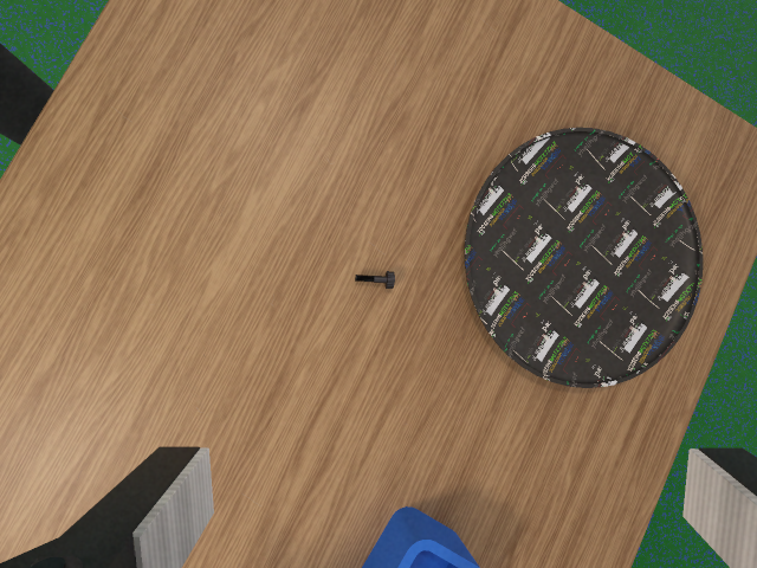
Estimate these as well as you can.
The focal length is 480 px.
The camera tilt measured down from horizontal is 80°.
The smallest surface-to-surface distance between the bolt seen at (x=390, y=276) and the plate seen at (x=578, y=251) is 6.0 cm.
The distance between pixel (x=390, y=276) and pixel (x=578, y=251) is 17.7 cm.
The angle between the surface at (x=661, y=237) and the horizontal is 10°.
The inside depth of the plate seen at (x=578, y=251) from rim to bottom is 1.4 cm.
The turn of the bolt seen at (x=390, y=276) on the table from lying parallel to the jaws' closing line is 4°.
